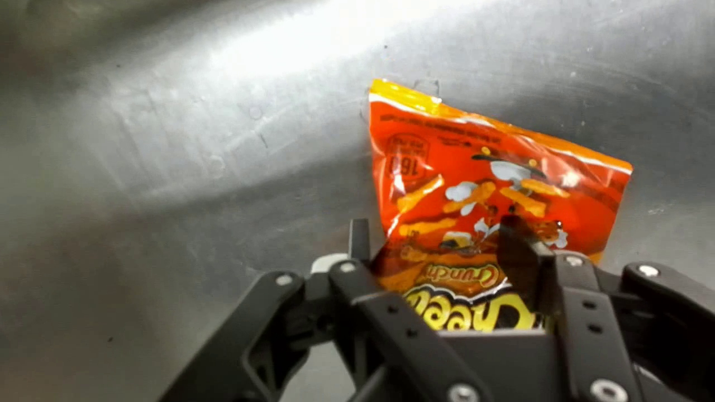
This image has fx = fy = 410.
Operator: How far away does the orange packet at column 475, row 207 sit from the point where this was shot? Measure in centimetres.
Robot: 15.6 cm
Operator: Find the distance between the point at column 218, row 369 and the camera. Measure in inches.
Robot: 3.4 in
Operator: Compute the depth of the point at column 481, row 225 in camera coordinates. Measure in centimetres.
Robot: 15.7 cm
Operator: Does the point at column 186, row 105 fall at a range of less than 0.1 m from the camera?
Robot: no
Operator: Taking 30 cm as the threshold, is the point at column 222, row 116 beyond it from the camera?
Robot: no
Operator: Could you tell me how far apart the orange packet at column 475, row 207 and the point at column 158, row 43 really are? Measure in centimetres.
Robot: 14.7 cm
